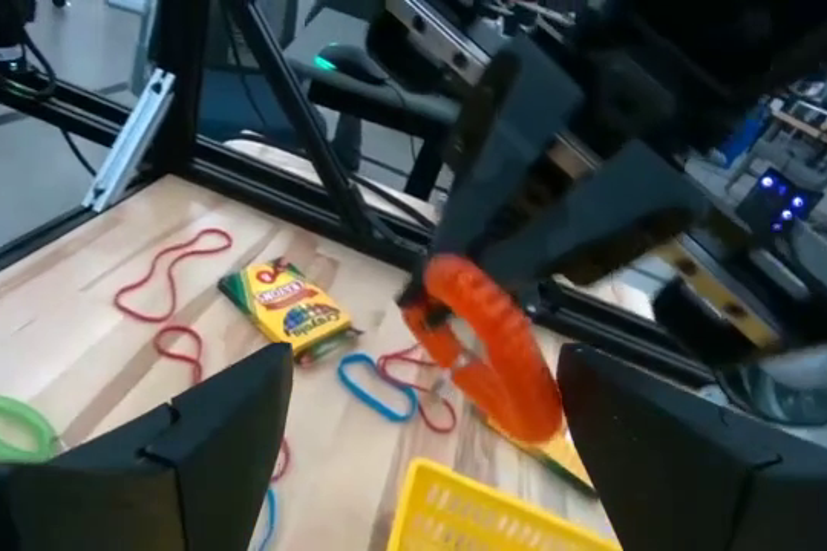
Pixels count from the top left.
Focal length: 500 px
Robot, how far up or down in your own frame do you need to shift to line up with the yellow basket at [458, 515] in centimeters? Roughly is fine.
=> down 17 centimeters
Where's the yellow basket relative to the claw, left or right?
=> right
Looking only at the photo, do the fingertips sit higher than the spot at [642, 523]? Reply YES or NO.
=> YES
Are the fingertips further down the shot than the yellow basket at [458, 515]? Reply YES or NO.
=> NO
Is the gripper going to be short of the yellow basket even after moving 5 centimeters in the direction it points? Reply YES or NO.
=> YES
